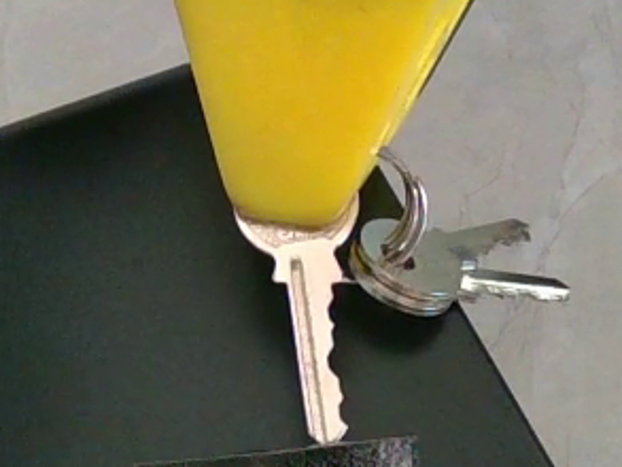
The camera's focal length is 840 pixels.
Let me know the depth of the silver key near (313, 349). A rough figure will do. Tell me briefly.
It's roughly 106 millimetres from the lens.
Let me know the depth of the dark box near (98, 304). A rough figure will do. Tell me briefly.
It's roughly 123 millimetres from the lens.
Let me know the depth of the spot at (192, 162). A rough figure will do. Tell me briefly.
It's roughly 136 millimetres from the lens.
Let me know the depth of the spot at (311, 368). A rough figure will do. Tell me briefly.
It's roughly 106 millimetres from the lens.
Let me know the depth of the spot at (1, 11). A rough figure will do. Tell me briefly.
It's roughly 404 millimetres from the lens.
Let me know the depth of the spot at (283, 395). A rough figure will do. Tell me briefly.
It's roughly 115 millimetres from the lens.
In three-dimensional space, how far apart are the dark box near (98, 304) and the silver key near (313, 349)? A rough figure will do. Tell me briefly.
Approximately 36 millimetres.
